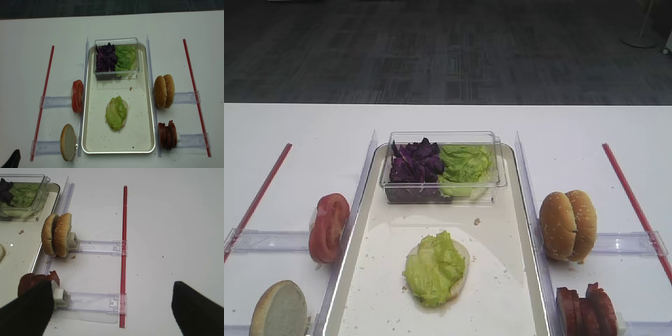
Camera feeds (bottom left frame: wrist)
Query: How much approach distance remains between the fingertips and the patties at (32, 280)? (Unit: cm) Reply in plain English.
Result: Something like 14.9 centimetres.
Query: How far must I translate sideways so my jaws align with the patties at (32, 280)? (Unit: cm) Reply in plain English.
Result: 13.5 centimetres left to line up with the patties at (32, 280).
